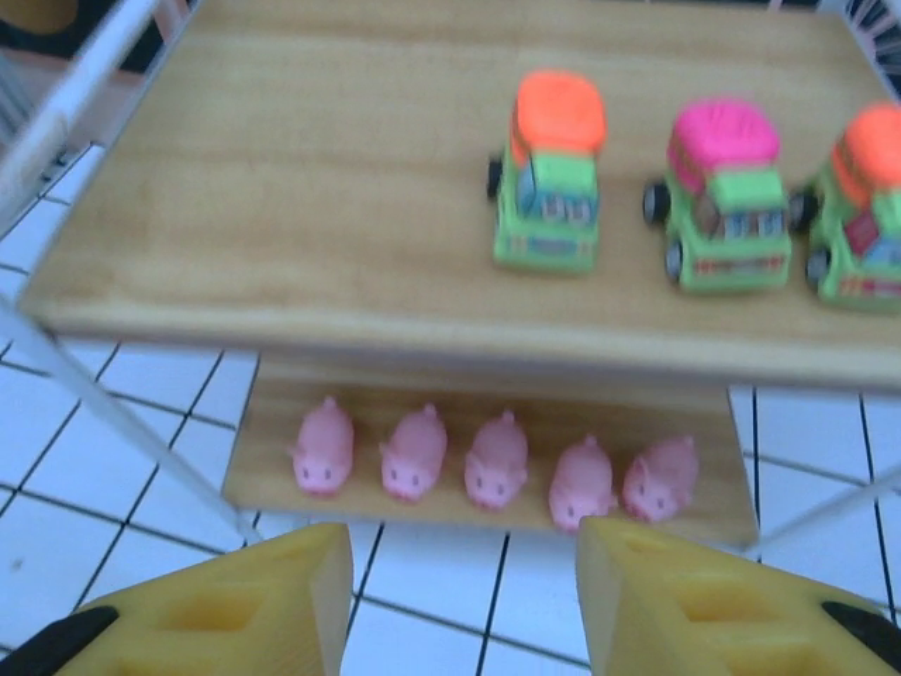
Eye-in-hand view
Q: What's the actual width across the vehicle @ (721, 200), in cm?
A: about 4.1 cm
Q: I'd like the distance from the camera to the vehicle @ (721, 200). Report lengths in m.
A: about 0.143 m
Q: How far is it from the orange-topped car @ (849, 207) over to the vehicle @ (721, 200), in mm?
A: about 44 mm
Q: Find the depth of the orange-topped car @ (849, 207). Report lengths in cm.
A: about 15.5 cm
